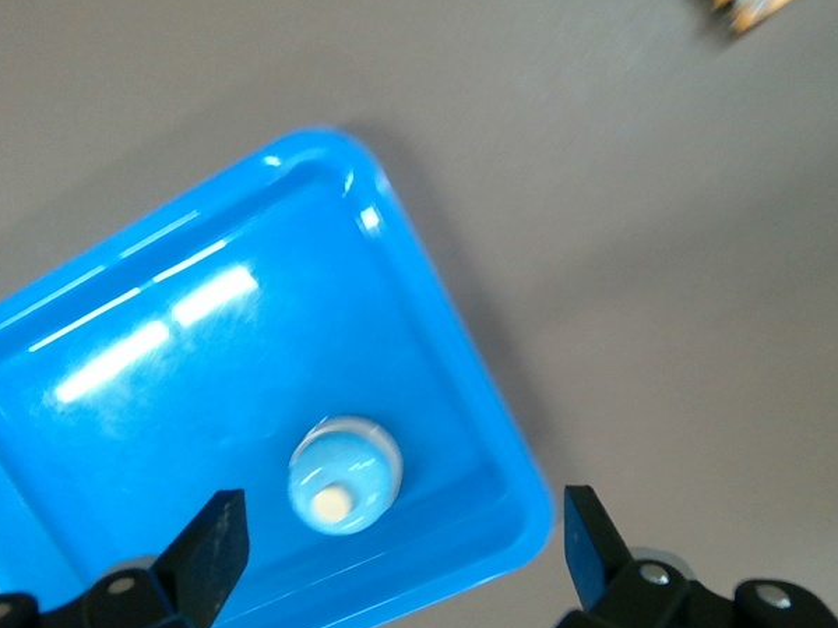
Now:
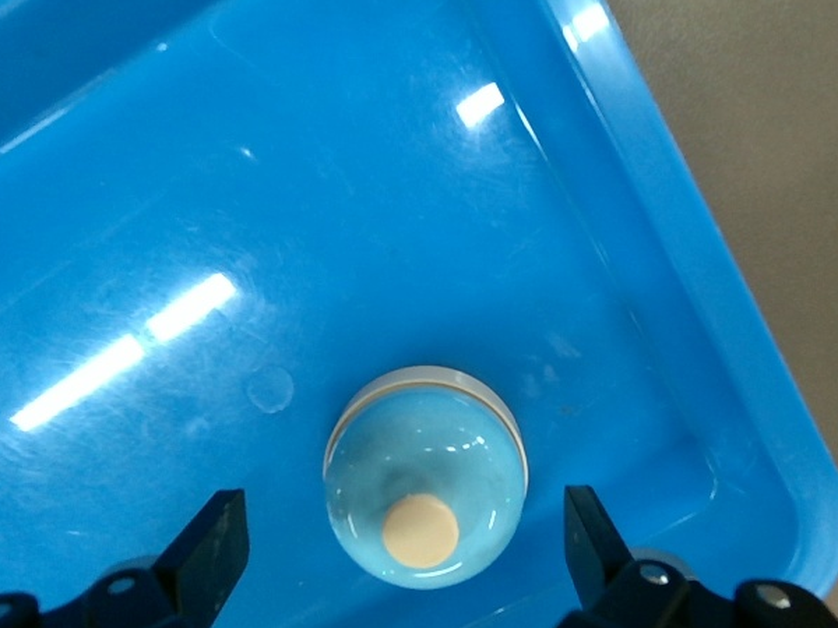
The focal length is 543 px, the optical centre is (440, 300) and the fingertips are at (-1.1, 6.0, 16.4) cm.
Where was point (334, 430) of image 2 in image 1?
[298, 446]
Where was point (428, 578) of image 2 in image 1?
[336, 530]
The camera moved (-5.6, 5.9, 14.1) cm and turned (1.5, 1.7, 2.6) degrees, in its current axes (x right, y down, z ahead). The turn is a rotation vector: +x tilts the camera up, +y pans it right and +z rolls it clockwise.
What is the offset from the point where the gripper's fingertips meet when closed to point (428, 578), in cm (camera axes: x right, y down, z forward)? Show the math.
In image 1: (336, 530)
Lens distortion: small
Without the rotation = (336, 530) rotated by (-1.5, -1.7, -2.6) degrees = (329, 553)
Disparity in x = 329 - 428 = -99 px
Pixels from centre = 329 - 440 = -111 px
Depth = (focal length × move right - pixels from centre × move ahead) / disparity = (543 × (-5.6) - (-111) × 14.1) / (-99) = (-3040.8 - (-1565.1)) / (-99) = -1475.7 / (-99) = 14.9 cm
Right of the camera = (x - centre x) × depth / focal length = (428 - 440) × 14.9 / 543 = -0.3 cm
Down from the camera = (y - centre y) × depth / focal length = (578 - 300) × 14.9 / 543 = 7.6 cm
From the fingertips = (right, down, depth) - fingertips = (-0.3, 7.6, 14.9) - (-1.1, 6.0, 16.4) = (0.8, 1.6, -1.5) cm
Would closing now pinch that exact spot? maybe
